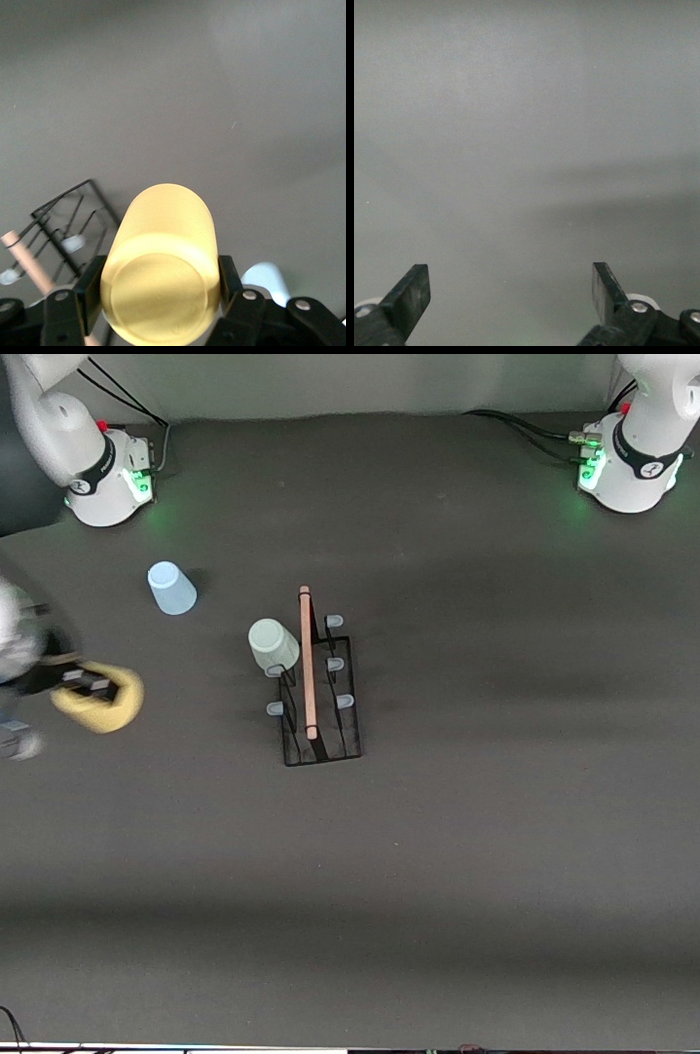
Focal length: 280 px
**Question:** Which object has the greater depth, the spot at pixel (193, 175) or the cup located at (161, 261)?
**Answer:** The spot at pixel (193, 175).

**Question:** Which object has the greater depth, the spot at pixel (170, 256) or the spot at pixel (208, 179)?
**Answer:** The spot at pixel (208, 179).

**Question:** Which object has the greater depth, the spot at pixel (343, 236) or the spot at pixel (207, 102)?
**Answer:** The spot at pixel (343, 236).

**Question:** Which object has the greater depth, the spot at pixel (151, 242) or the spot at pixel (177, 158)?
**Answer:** The spot at pixel (177, 158).

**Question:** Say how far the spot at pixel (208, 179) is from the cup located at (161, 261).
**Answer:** About 15.4 inches.

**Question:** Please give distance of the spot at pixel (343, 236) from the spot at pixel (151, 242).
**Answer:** About 22.4 inches.

